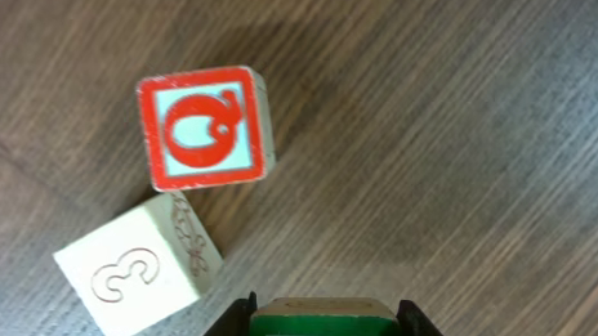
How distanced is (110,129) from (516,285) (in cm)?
14.9

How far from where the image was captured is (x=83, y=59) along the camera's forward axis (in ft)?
0.45

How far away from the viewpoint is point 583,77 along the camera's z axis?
13.4 centimetres

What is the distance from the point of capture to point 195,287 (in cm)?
11.6

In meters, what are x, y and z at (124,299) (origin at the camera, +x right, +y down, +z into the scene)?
(-0.047, 0.036, 0.116)

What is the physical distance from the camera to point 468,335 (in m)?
0.15

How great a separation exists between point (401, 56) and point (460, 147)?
0.04m

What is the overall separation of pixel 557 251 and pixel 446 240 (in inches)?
1.59

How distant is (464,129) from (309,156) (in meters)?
0.05

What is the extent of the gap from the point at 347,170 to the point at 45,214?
0.10m

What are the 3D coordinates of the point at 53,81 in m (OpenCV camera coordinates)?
(-0.079, -0.028, 0.139)

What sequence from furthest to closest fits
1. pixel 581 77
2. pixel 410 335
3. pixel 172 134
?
1. pixel 581 77
2. pixel 172 134
3. pixel 410 335

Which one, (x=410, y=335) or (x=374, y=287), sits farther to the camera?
(x=374, y=287)

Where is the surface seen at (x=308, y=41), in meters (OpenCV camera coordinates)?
(0.003, -0.041, 0.135)

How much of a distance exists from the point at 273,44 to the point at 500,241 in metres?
0.10

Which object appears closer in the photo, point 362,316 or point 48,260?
point 362,316

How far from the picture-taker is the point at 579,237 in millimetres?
141

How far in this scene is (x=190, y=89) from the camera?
108 millimetres

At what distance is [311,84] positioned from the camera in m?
0.14

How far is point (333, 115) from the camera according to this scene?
13.8cm

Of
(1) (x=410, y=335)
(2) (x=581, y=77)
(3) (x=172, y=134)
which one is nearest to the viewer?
(1) (x=410, y=335)

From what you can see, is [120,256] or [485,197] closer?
[120,256]

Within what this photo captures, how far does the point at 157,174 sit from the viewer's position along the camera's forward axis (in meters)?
0.11
